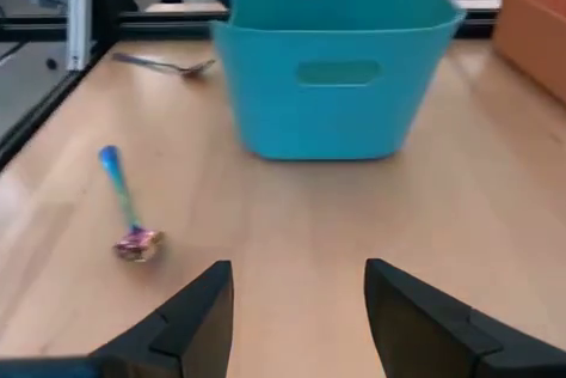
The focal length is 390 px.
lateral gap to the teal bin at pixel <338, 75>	1.8 inches to the right
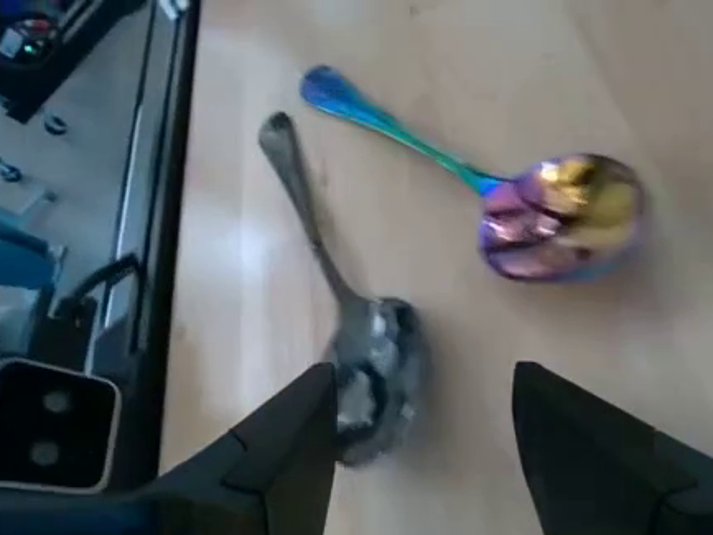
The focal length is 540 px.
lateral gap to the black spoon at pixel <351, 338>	0.8 inches to the left
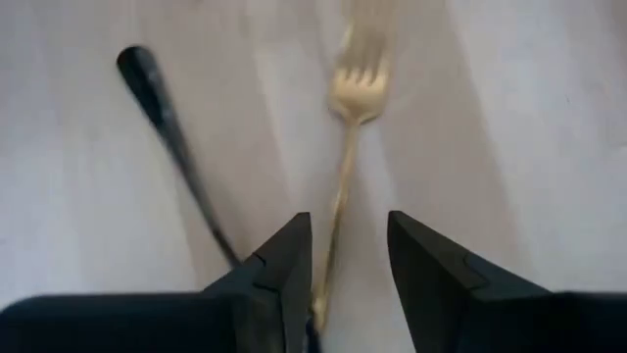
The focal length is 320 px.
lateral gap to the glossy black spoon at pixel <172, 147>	2.8 inches to the left
